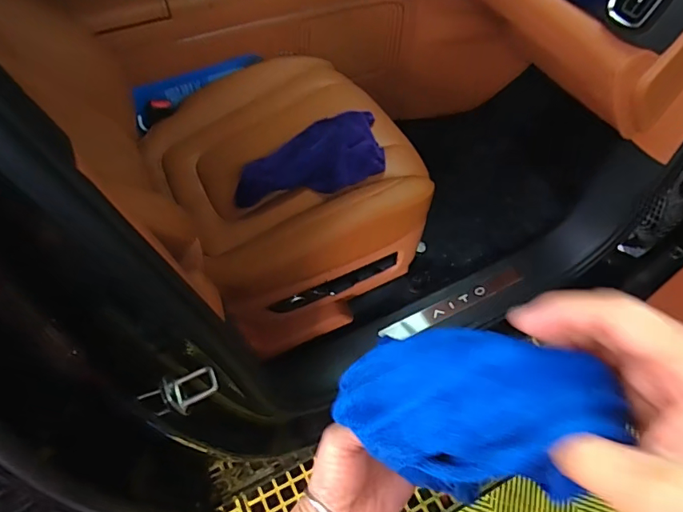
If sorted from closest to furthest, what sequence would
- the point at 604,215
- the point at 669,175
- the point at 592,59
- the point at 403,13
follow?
1. the point at 592,59
2. the point at 669,175
3. the point at 604,215
4. the point at 403,13

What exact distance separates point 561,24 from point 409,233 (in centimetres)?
43.6

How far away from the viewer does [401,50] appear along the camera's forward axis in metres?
1.228

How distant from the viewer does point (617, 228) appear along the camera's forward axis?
102.7 centimetres

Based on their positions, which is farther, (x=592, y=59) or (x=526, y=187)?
(x=526, y=187)

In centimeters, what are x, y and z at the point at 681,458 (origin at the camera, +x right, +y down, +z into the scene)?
(11.8, 7.0, 16.6)

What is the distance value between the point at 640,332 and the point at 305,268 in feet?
2.348

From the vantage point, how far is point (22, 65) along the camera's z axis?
2.152 ft

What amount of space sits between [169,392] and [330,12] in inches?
38.29

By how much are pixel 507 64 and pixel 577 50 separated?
54.0cm

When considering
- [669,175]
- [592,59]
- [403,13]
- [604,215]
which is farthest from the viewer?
[403,13]

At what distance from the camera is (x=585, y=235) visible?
1068 mm

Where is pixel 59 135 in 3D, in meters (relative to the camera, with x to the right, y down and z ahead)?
(-0.201, -0.086, 0.339)

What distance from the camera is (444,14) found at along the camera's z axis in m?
1.182

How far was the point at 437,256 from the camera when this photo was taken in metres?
1.122

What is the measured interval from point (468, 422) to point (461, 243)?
0.968 meters

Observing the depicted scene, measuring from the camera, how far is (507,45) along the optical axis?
1.249 m

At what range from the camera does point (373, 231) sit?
2.922ft

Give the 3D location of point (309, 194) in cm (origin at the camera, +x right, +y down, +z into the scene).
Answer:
(-6.0, -11.8, 90.9)

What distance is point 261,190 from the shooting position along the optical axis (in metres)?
0.908

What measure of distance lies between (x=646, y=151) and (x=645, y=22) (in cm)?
31.0

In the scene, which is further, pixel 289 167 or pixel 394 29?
pixel 394 29
